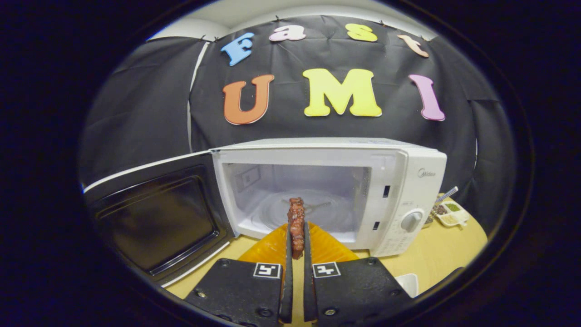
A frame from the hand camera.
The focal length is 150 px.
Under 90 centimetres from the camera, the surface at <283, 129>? yes
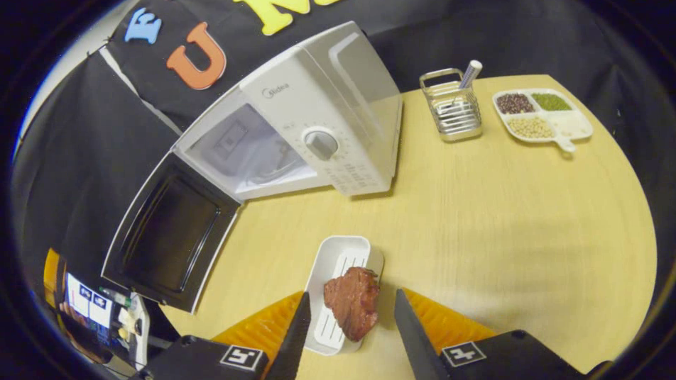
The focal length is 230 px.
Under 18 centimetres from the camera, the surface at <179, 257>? no
